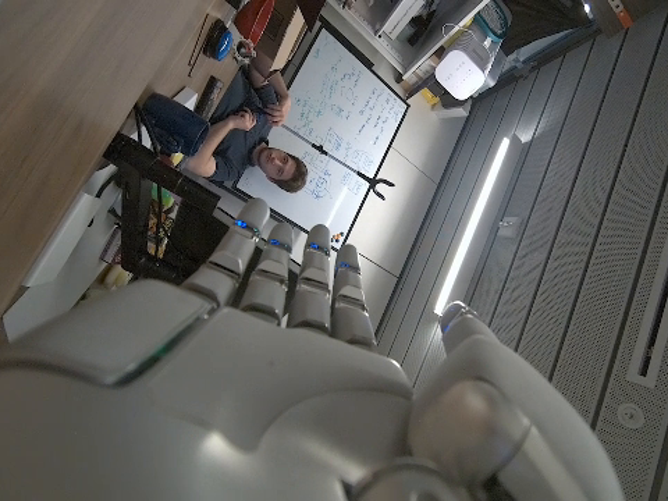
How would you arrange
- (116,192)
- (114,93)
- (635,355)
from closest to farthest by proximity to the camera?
(114,93) < (116,192) < (635,355)

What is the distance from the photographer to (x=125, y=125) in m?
0.593

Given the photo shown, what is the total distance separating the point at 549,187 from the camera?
1652 mm

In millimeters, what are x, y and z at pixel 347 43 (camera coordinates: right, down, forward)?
(102, -1282, 2107)

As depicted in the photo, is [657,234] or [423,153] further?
[423,153]

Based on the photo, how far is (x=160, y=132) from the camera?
0.663 metres

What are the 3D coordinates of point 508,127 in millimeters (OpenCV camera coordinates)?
(1332, -865, 2214)

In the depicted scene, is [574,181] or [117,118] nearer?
[117,118]

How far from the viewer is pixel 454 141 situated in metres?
2.734

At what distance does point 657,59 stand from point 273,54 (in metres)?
1.870

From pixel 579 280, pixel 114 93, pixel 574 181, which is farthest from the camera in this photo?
pixel 574 181

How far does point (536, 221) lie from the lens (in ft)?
5.352

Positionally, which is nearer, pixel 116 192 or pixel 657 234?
pixel 116 192

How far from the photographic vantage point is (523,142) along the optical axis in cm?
199.6

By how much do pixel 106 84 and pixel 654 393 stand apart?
1562 mm

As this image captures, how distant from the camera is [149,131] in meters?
0.558

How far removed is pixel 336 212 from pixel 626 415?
173.9 centimetres

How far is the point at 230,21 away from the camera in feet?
2.751

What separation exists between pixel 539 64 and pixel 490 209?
122.1cm

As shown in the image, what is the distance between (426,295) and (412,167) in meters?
1.061

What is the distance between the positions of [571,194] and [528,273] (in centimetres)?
45.0

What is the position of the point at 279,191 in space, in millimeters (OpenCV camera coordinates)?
(-334, -345, 2020)

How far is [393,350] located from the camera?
224.8 centimetres
